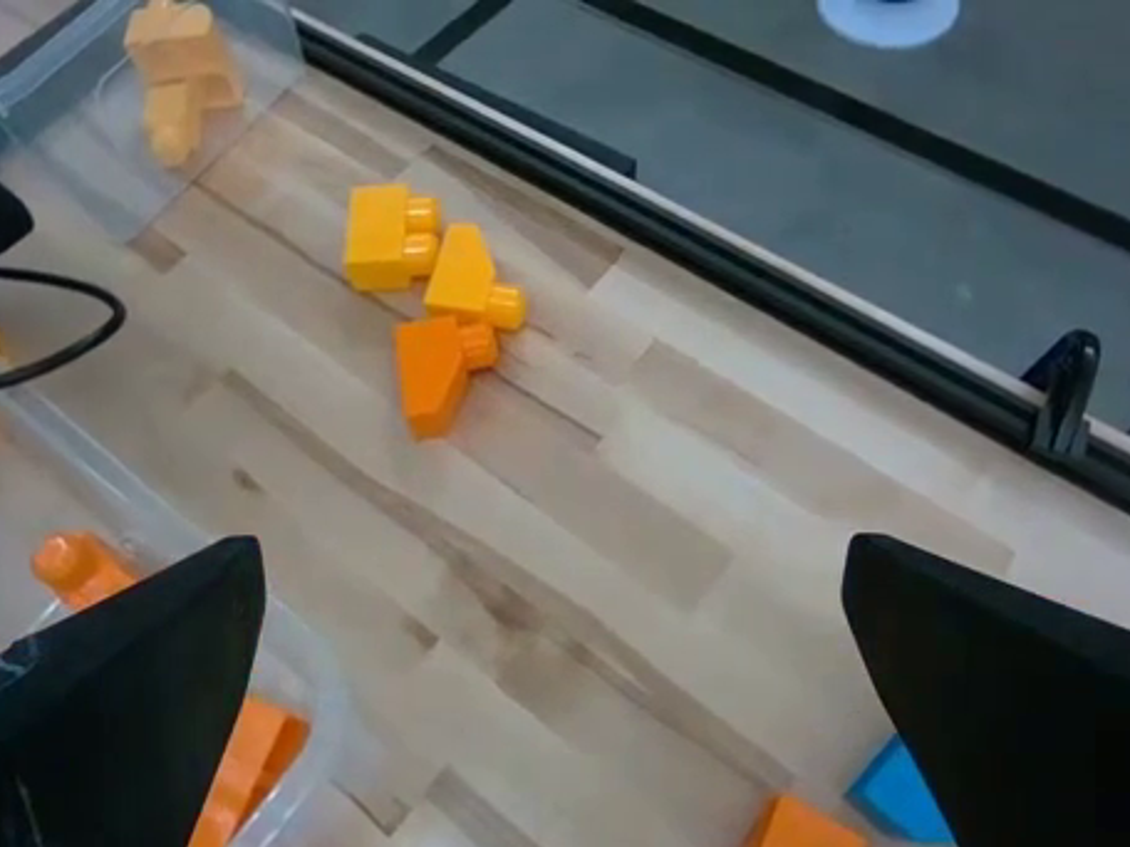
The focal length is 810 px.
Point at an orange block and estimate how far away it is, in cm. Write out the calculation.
Pixel: (447, 347)
Edge pixels: (443, 317), (453, 418)
Size in the image = √((453 - 443)² + (418 - 317)²) = 101 px
Real size ≈ 6.0 cm
Distance from the camera = focal length × real size / size in the image = 810 × 6.0 / 101 = 48.1 cm
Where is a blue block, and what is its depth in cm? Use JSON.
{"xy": [888, 793], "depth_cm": 34.4}
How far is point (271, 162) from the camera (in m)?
0.595
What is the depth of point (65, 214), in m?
0.593
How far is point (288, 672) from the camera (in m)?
0.425
